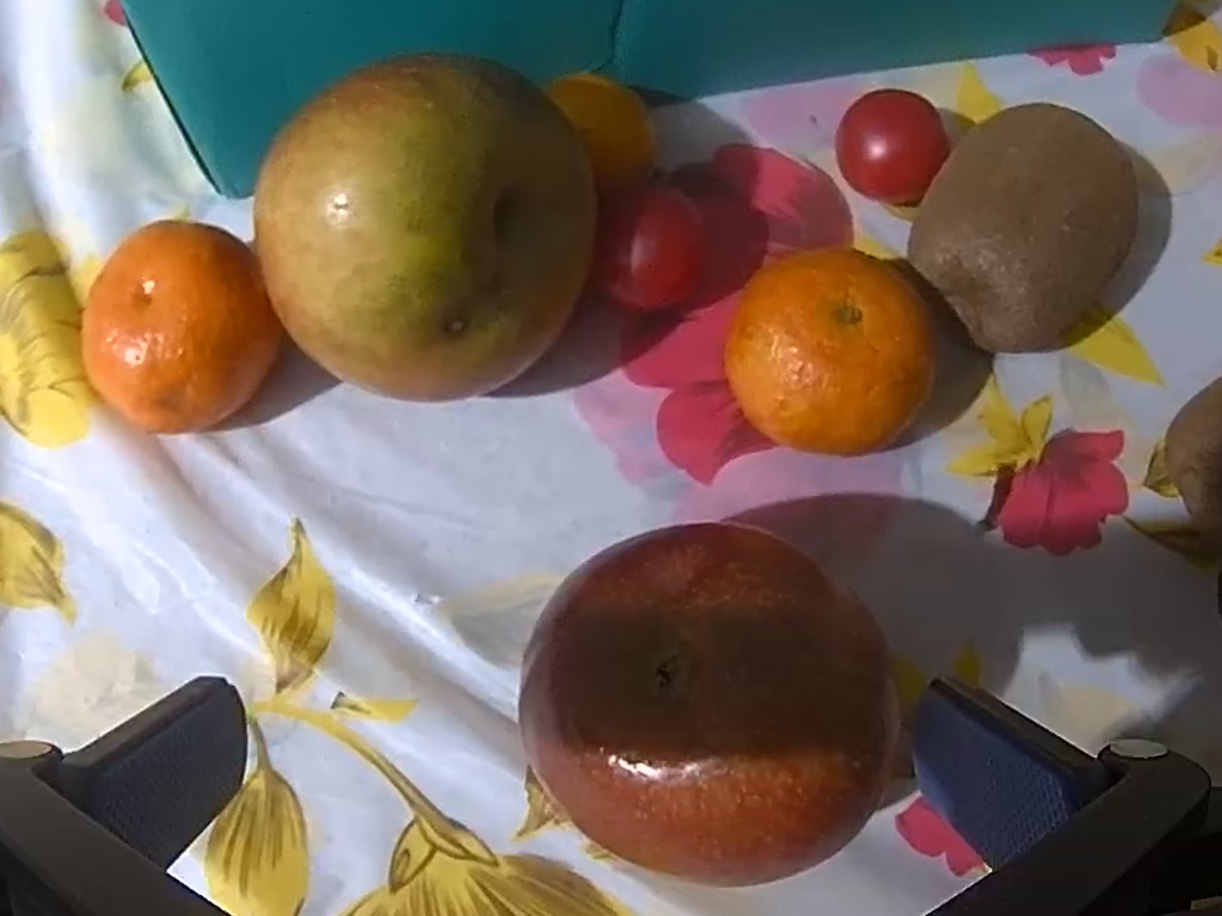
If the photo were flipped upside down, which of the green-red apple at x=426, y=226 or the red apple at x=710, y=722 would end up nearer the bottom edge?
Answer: The green-red apple
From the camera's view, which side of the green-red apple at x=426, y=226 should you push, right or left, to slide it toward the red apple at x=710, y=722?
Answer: Left
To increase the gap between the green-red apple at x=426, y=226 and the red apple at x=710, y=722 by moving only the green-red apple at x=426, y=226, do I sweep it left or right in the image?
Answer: Left
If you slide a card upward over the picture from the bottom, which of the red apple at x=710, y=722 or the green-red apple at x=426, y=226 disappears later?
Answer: The green-red apple
